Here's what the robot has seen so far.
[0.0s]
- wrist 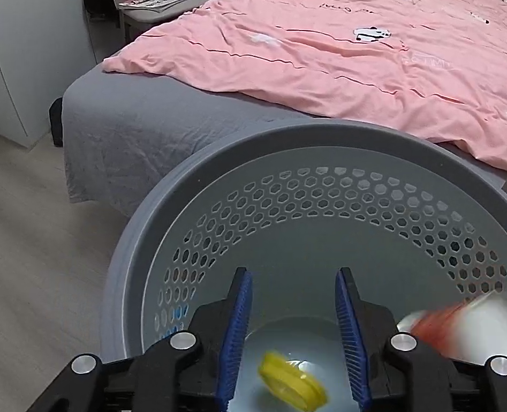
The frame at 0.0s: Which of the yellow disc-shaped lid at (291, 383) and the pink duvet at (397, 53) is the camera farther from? The pink duvet.
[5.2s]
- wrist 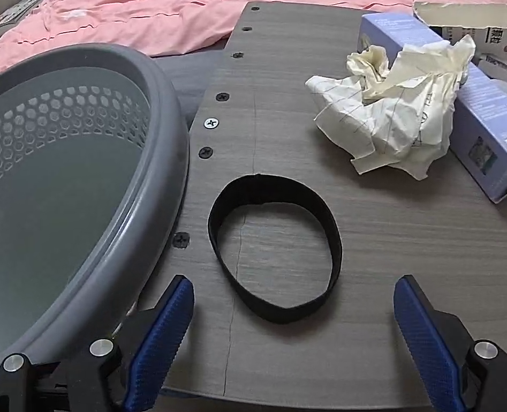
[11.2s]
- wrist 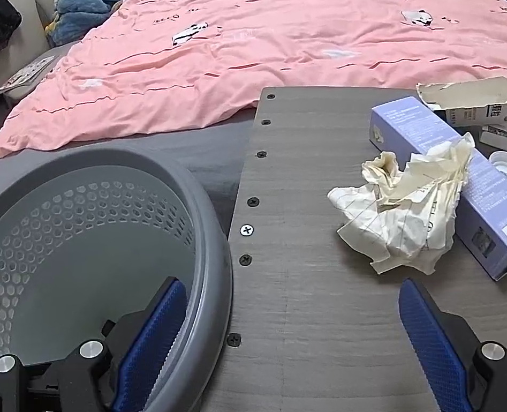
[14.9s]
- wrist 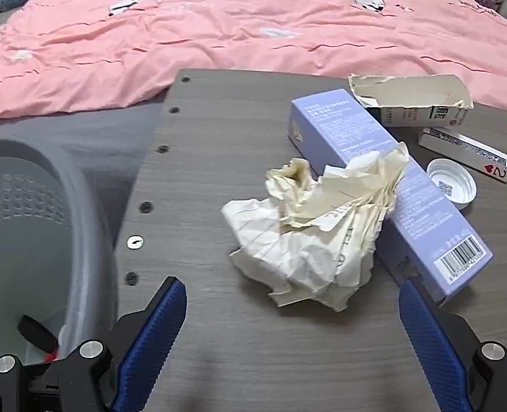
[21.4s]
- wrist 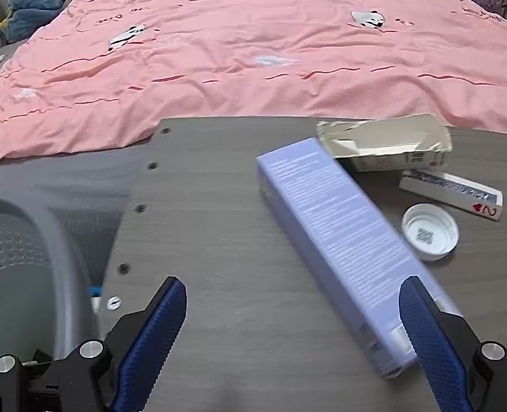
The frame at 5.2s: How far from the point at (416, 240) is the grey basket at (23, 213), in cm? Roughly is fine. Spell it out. Thirty-six centimetres.
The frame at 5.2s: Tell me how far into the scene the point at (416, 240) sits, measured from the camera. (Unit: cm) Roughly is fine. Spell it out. Fourteen centimetres.
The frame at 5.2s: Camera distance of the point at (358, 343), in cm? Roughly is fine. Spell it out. Twelve centimetres.
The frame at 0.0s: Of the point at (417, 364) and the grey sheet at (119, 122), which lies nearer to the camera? The point at (417, 364).
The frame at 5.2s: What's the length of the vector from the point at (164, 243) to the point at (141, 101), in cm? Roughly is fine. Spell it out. Eleven centimetres.
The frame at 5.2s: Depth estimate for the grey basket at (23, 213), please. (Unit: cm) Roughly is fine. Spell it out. Twenty-nine centimetres.
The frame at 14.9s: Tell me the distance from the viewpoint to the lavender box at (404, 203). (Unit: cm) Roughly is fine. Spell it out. Sixteen centimetres.
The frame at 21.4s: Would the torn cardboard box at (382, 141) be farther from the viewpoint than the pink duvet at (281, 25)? No.
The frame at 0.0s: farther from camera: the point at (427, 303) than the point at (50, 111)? No.
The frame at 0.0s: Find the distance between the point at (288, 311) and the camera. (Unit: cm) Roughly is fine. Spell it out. Thirty-six centimetres.
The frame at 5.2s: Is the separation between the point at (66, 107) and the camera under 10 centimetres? No.
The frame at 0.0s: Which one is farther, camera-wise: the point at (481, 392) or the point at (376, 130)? The point at (376, 130).
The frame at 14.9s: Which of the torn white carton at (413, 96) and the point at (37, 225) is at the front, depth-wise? The torn white carton at (413, 96).
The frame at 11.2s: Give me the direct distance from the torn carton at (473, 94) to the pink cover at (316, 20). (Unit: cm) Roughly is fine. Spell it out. Fifty-seven centimetres.
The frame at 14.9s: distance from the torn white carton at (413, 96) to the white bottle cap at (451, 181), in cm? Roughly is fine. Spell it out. Seven centimetres.
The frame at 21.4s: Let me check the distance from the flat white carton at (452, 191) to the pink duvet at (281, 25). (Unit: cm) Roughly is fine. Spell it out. Fifty-six centimetres.
